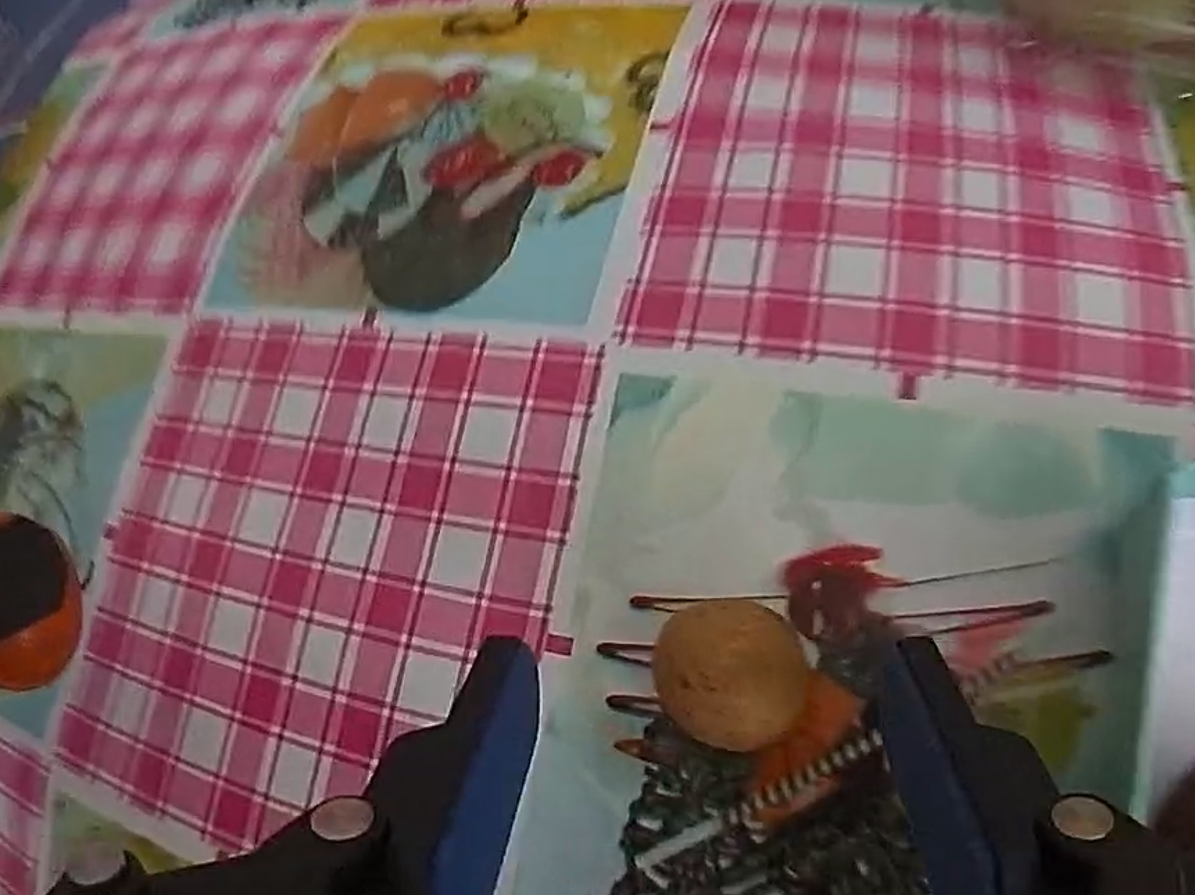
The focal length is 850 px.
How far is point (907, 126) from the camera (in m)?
0.19
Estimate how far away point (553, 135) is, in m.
0.20
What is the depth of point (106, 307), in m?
0.21
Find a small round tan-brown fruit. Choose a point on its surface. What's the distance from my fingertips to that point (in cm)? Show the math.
Where the fingertips would meet: pixel (708, 673), depth ≈ 12.9 cm
Small round tan-brown fruit: pixel (732, 665), depth ≈ 12.9 cm
Forward = object depth − fingertip depth = 12.9 − 12.9 = 0.0 cm
Right of the fingertips ≈ 0.4 cm
Down from the fingertips ≈ -0.1 cm
Distance = √(forward² + right² + down²) = √(0.0² + 0.4² + (-0.1)²) = 0.4 cm
